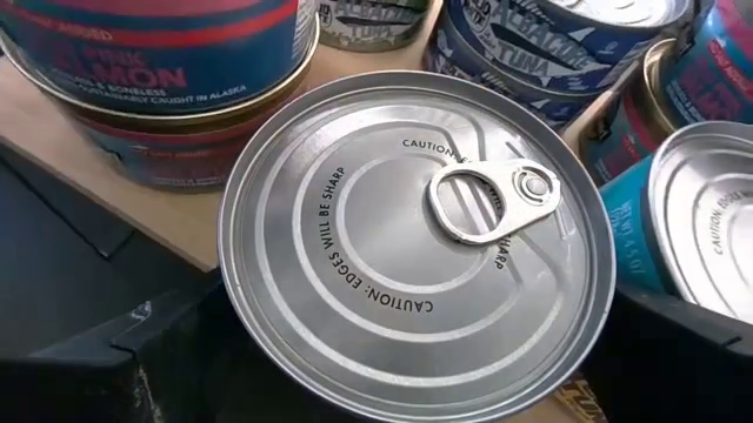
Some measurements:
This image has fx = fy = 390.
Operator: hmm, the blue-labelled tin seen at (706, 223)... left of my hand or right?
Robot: right
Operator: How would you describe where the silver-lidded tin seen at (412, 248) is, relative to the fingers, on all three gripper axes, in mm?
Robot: 3 left; 20 up; 22 back
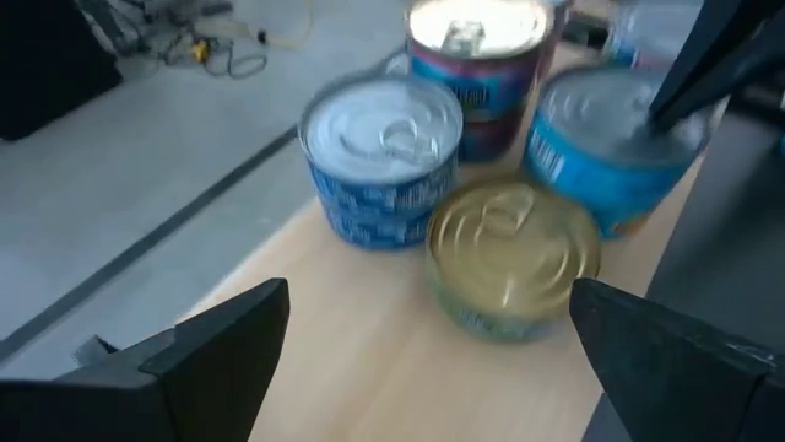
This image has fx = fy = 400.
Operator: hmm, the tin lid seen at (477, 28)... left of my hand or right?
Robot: right
